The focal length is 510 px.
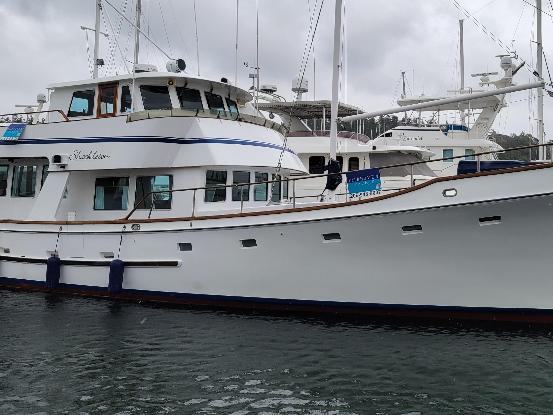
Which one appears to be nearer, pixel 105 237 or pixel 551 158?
pixel 551 158

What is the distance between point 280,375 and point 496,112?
67.6 feet

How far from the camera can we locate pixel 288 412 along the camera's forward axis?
18.6 ft

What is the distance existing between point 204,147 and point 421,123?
60.0ft

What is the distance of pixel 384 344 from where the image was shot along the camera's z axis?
7783 mm

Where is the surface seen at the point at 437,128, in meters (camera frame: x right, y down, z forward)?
(7.68, -3.77, 23.67)

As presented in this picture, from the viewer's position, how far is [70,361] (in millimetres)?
7591

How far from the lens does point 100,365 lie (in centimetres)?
740

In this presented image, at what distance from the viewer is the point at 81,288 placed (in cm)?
1165

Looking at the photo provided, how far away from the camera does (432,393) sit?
6.01m

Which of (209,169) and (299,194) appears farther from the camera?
(299,194)

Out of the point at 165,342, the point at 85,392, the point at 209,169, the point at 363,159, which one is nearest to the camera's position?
the point at 85,392

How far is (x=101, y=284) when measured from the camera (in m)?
11.4

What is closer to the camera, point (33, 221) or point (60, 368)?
point (60, 368)

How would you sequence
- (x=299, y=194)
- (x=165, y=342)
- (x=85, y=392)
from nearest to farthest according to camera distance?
(x=85, y=392) → (x=165, y=342) → (x=299, y=194)

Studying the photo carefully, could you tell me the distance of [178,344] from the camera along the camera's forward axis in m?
8.23

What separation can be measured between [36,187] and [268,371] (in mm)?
8984

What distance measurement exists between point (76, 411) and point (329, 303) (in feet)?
14.6

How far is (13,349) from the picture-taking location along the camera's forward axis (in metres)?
8.23

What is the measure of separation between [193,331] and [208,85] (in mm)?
5753

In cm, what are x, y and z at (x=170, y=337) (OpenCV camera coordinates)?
(-165, 206, 859)

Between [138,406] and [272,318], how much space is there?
12.2 feet

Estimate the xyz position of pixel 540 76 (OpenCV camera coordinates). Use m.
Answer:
(6.85, -3.38, 12.50)
